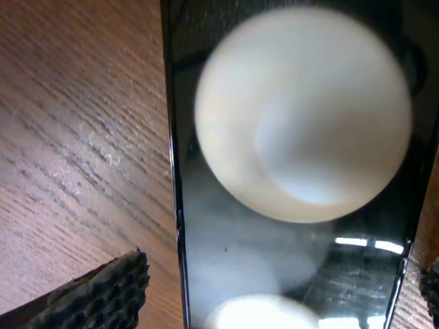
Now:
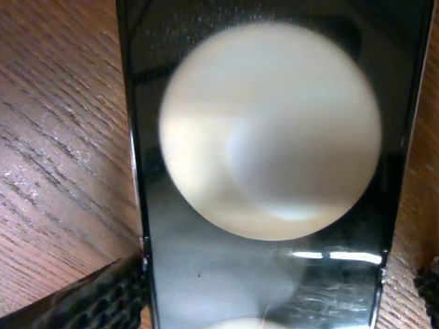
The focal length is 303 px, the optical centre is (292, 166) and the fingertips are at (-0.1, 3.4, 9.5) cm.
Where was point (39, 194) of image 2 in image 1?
[81, 192]
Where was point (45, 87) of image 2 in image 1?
[80, 100]
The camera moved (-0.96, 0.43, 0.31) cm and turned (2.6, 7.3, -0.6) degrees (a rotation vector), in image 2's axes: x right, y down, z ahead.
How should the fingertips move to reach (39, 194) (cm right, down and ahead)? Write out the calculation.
In image 1: (81, 192)
Lens distortion: small
With the camera's turn undone = (81, 192) rotated by (-2.6, -7.3, 0.6) degrees = (16, 207)
Parallax in x = 16 − 39 = -23 px
Pixels from centre = 16 − 292 = -276 px
Depth = (focal length × move right − pixels from centre × move ahead) ÷ parallax = (303 × (-0.96) − (-276) × 0.31) ÷ (-23) = (-290.88 − (-85.56)) ÷ (-23) = -205.32 ÷ (-23) = 8.9 cm
Right of the camera = (x − centre x) × depth ÷ focal length = (39 − 292) × 8.9 ÷ 303 = -7.4 cm
Down from the camera = (y − centre y) × depth ÷ focal length = (194 − 166) × 8.9 ÷ 303 = 0.8 cm
From the fingertips = (right, down, depth) − fingertips = (-7.4, 0.8, 8.9) − (-0.1, 3.4, 9.5) = (-7.3, -2.6, -0.6) cm
Would closing now pinch that exact spot? no
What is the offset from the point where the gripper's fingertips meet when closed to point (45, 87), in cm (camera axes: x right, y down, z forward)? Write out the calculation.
In image 1: (80, 100)
Lens distortion: small
With the camera's turn undone = (80, 100) rotated by (-2.6, -7.3, 0.6) degrees = (20, 105)
Parallax in x = 20 − 45 = -25 px
Pixels from centre = 20 − 292 = -272 px
Depth = (focal length × move right − pixels from centre × move ahead) ÷ parallax = (303 × (-0.96) − (-272) × 0.31) ÷ (-25) = (-290.88 − (-84.32)) ÷ (-25) = -206.56 ÷ (-25) = 8.3 cm
Right of the camera ≈ -6.9 cm
Down from the camera ≈ -2.2 cm
From the fingertips = (right, down, depth) − fingertips = (-6.9, -2.2, 8.3) − (-0.1, 3.4, 9.5) = (-6.8, -5.6, -1.2) cm
Would closing now pinch that exact spot? no
